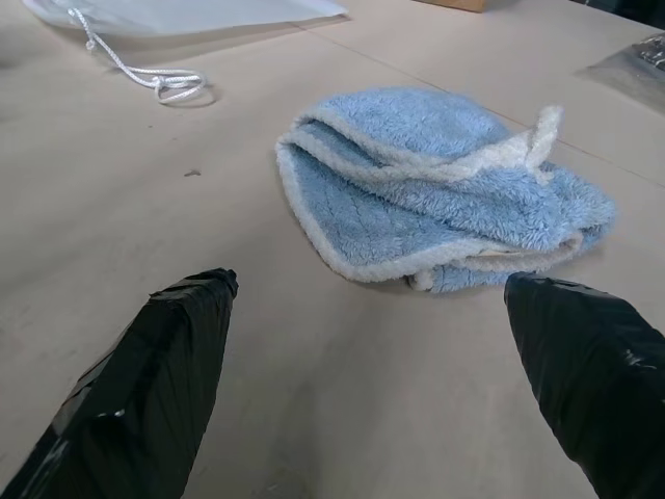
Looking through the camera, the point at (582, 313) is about 7 cm away.
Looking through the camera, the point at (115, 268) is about 16 cm away.
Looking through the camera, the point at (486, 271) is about 18 cm away.
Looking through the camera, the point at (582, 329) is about 7 cm away.
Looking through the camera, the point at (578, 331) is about 7 cm away.
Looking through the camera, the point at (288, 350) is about 14 cm away.
